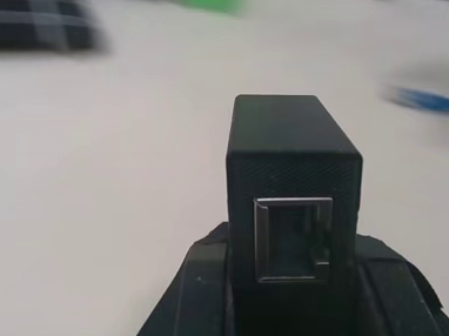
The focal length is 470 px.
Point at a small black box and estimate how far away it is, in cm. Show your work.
Position in the image: (293, 165)
Edge pixels: (229, 270), (353, 270)
Size in pixels = 353 - 229 = 124 px
Real size: about 1.9 cm
Distance = focal length * real size / size in pixels = 470 * 1.9 / 124 = 7.2 cm
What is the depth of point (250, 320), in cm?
7.4
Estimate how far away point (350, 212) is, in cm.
7.0
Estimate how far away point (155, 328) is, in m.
0.065
